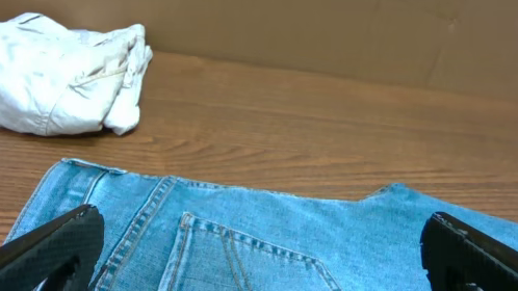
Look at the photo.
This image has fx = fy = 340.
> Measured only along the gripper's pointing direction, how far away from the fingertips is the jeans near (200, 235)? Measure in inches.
5.0 in
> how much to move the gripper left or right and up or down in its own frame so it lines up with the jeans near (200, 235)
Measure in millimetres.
left by 53 mm and down by 141 mm
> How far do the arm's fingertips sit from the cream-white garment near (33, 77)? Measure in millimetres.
371 mm
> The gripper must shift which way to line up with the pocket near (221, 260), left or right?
left
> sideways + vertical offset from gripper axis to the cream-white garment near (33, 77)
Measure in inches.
left by 9.9 in and down by 2.4 in
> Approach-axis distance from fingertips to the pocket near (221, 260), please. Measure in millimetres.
105 mm
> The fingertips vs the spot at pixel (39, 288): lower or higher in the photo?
higher
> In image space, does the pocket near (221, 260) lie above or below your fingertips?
below
